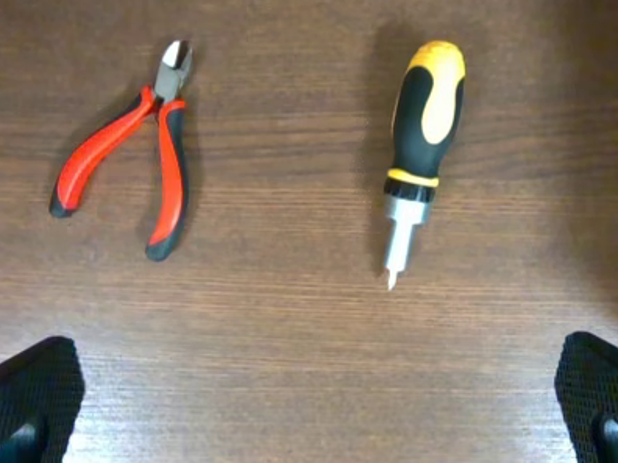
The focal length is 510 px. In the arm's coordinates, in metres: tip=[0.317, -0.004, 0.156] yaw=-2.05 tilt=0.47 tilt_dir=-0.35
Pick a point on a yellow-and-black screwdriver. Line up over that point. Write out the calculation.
Yellow-and-black screwdriver: at (420, 150)
Spot straight below the gripper: (340, 251)
Gap right in the picture ≈ 0.036 m
Gap up in the picture ≈ 0.050 m
Picture right, in the arm's axes = (cos(yaw), sin(yaw)) = (cos(-2.05), sin(-2.05)) = (-0.461, -0.887)
Picture up, in the arm's axes = (-sin(yaw), cos(yaw)) = (0.887, -0.461)
Move = gap right × picture right + gap up × picture up = 0.036 × (-0.461, -0.887) + 0.050 × (0.887, -0.461) = (0.028, -0.055) m
New position = tip + move = (0.317, -0.004) + (0.028, -0.055) = (0.345, -0.059) m
Distance to move = √(0.028² + (-0.055)²) = 0.062 m
Lined up to begin with (within 0.02 m)? 0.062 ≥ 0.02, so no
